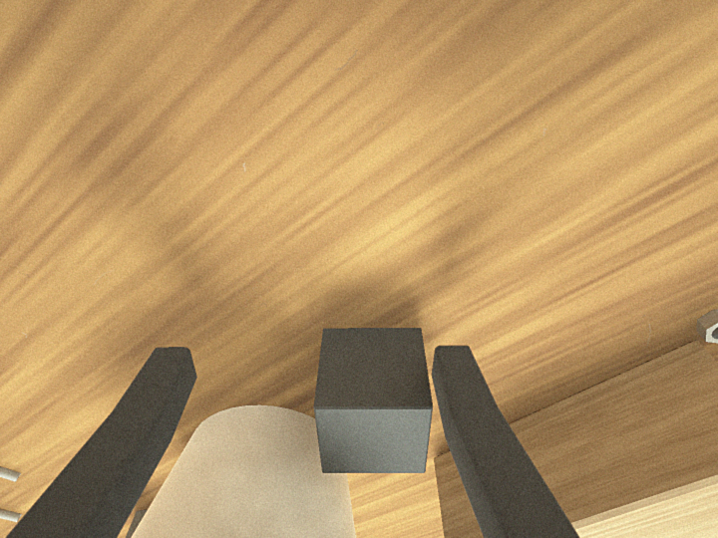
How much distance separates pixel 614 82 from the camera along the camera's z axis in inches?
3.94

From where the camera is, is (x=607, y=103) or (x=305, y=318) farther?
(x=305, y=318)

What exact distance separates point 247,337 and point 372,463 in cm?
5.7

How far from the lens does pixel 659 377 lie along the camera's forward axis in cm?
14.4

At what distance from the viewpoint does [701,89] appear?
10.1cm

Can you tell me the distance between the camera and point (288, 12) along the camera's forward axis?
0.093 metres

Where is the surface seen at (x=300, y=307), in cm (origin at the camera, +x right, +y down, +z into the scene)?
(-1.9, 1.2, 14.0)

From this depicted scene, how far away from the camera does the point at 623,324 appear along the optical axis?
0.142 m

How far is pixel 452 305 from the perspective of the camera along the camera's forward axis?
0.139 meters

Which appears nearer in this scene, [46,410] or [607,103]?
[607,103]

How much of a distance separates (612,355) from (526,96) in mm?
98

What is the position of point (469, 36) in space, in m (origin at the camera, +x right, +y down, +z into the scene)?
(0.024, -0.051, 0.095)

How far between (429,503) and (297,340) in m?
0.120

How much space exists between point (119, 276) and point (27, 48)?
6.3 cm

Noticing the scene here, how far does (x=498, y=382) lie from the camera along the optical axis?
0.521ft

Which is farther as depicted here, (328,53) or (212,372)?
(212,372)

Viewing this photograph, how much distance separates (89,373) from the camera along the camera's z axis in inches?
6.27

